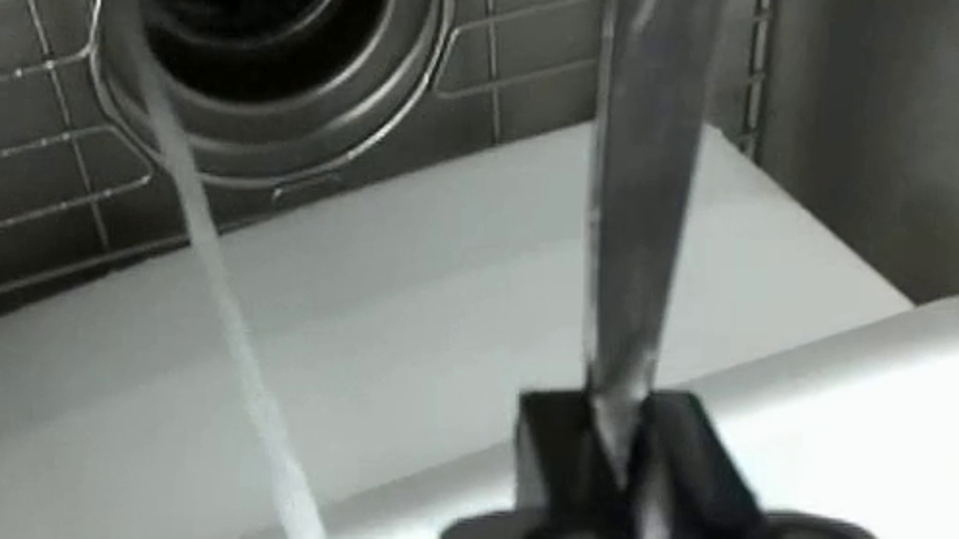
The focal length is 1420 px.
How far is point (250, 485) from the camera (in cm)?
38.2
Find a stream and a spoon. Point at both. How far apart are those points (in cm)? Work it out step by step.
Stream: at (237, 334), depth ≈ 43.3 cm
Spoon: at (669, 47), depth ≈ 14.1 cm
Offset in the image plane ≈ 7.2 cm
Depth offset = 43.3 − 14.1 = 29.2 cm
Total distance = √(offset in the image plane² + depth offset²) = √(7.2² + 29.2²) = 30.1 cm
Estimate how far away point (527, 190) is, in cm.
47.9
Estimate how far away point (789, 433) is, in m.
0.368
